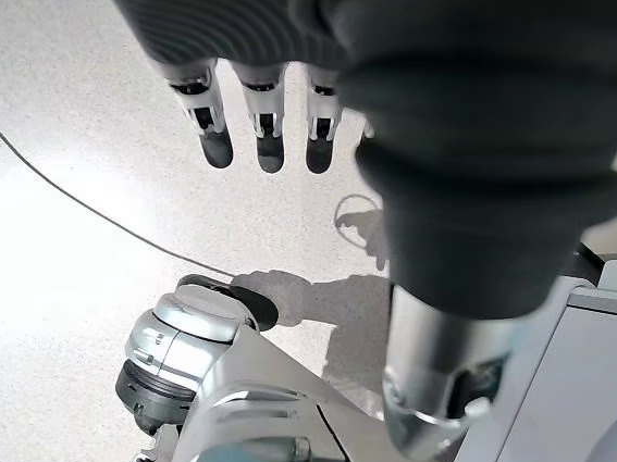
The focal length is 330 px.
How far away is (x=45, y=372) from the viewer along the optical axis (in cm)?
50.5

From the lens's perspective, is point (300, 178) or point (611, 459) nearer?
point (611, 459)

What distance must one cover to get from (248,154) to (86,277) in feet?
1.191

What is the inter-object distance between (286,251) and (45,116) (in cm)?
46.9

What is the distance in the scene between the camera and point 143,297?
0.562 meters

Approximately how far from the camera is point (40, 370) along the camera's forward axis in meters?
0.504

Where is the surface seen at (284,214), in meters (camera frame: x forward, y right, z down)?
(0.667, -0.050, -0.033)

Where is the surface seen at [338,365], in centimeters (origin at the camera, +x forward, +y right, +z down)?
(66.7, 6.2, 27.7)

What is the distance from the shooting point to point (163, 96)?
0.612 metres

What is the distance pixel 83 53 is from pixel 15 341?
493 mm

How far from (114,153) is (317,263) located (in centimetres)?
41.9

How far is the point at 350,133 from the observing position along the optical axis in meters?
0.722

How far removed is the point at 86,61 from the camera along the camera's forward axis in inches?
22.80

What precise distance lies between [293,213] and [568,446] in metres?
0.558

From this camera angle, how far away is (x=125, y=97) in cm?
59.1

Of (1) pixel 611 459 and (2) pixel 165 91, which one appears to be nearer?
(1) pixel 611 459

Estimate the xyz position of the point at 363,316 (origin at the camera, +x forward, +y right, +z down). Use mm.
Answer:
(692, 115, 180)

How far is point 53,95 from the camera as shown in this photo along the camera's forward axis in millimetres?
559

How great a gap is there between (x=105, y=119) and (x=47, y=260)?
25.9 centimetres

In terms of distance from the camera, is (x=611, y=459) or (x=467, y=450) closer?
(x=611, y=459)

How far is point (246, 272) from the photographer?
63.1 centimetres
